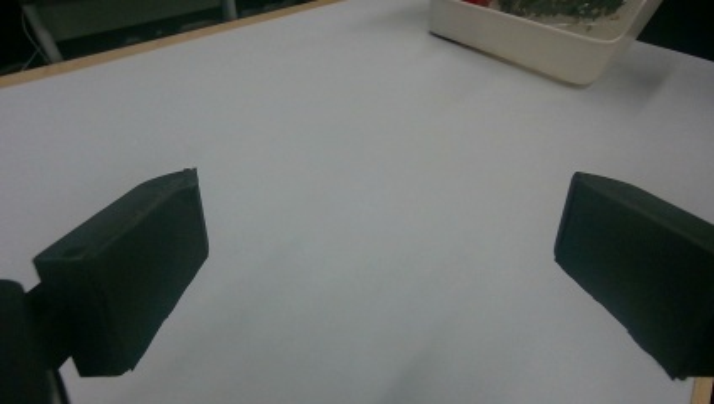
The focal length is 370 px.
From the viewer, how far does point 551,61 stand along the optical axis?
39.0 cm

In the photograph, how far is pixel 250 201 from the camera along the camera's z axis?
0.782 ft

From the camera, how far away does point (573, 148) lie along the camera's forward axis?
0.308 meters

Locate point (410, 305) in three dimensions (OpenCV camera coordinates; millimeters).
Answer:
(29, 54, 190)

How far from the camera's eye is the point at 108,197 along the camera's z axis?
232 millimetres

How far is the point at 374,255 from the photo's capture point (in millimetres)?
213

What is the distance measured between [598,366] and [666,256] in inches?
5.73

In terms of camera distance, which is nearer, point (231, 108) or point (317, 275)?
point (317, 275)

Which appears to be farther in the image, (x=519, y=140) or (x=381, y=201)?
(x=519, y=140)

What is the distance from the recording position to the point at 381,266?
0.207 meters

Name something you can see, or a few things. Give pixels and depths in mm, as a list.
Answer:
- bin [541, 41]: 385 mm

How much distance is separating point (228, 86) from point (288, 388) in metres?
0.283

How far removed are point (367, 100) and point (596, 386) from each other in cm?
27.1

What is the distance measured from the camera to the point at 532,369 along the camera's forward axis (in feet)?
0.561

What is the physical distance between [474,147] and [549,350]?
0.169 metres

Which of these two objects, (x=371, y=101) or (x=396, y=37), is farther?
(x=396, y=37)

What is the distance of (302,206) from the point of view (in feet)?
0.781

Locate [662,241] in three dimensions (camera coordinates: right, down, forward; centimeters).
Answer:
(5.4, 0.7, 6.4)
